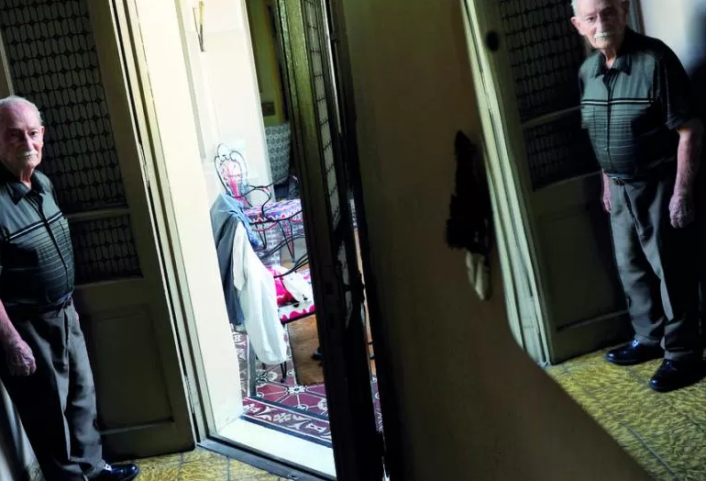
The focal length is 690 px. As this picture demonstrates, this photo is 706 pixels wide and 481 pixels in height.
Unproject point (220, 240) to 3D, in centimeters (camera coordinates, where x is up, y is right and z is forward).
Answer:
(0, -74, 383)

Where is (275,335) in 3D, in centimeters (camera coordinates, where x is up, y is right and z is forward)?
(-52, -42, 374)

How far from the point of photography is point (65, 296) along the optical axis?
8.23 ft

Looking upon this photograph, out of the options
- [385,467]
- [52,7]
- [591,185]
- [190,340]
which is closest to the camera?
[591,185]

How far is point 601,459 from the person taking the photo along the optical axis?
60 centimetres

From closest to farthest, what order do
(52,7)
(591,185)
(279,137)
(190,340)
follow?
(591,185) < (52,7) < (190,340) < (279,137)

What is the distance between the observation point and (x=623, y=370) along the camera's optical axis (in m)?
0.43

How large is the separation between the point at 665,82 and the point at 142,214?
2.58 metres

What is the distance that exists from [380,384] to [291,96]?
1.85ft

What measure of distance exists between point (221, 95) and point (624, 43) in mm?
6791

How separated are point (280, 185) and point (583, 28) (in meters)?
7.62

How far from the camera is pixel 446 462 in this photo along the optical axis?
40.1 inches

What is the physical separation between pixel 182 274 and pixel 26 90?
3.14 feet

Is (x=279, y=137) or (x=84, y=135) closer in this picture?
(x=84, y=135)

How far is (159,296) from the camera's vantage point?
2811 mm

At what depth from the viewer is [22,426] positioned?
268 centimetres

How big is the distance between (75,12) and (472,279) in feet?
7.68

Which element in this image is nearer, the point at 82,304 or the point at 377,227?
the point at 377,227

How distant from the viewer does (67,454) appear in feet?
8.29

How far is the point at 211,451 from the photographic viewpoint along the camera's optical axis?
2.98 m

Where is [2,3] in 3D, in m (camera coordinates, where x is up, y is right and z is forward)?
(0.89, -1.31, 2.50)

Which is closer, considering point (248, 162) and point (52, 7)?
point (52, 7)

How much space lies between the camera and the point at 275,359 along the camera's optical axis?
3.72m
